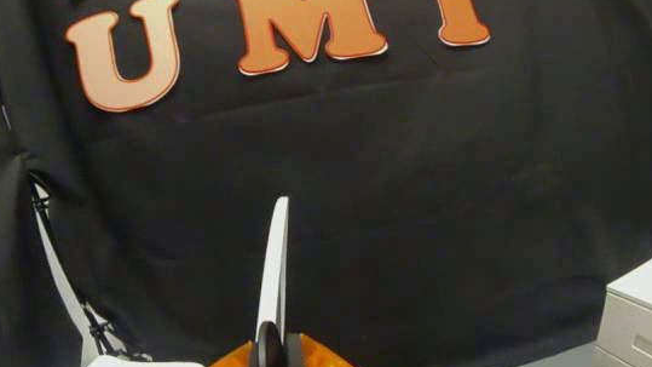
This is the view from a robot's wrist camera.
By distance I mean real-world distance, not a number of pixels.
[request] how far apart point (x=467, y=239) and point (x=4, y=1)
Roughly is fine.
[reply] approx. 162 cm
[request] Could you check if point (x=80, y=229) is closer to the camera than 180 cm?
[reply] yes
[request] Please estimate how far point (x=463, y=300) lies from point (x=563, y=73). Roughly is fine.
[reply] approx. 83 cm
